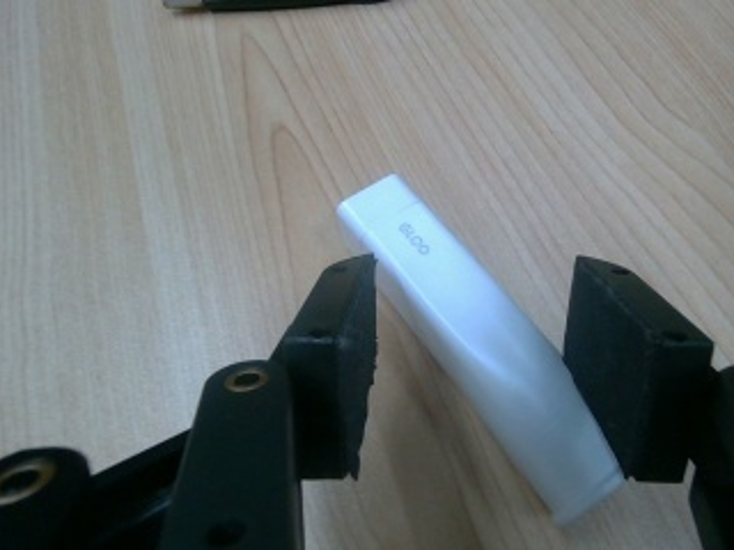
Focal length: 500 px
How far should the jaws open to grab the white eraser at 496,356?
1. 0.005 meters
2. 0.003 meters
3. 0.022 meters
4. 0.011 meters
3.
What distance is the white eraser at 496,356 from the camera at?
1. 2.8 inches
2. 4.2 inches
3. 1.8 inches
2.
